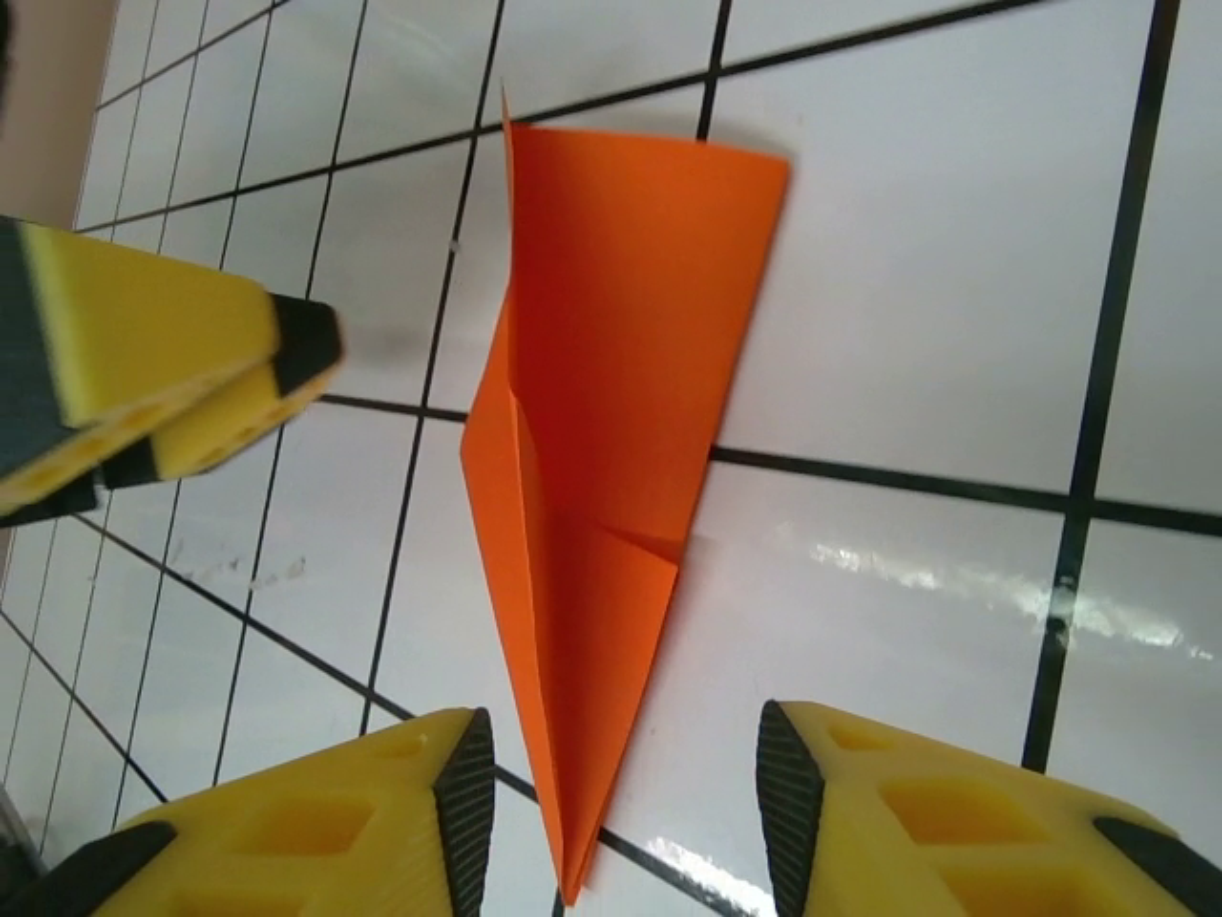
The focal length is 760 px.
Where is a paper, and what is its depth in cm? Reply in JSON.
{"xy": [611, 383], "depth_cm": 19.7}
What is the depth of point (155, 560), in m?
0.399
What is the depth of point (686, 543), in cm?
18.7
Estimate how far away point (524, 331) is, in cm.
20.0
